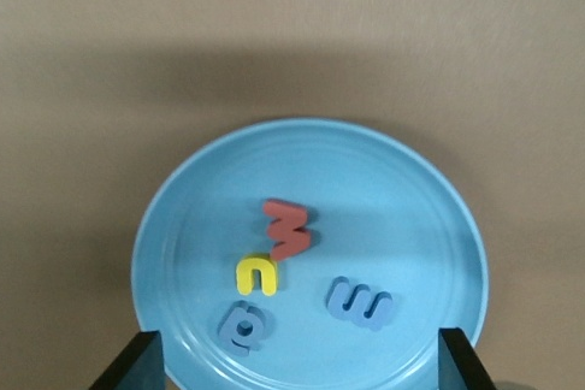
Operator: Please estimate the fingertips' distance from the blue plate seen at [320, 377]. Answer in centimeters. Format: JSON
Robot: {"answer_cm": 14.3}
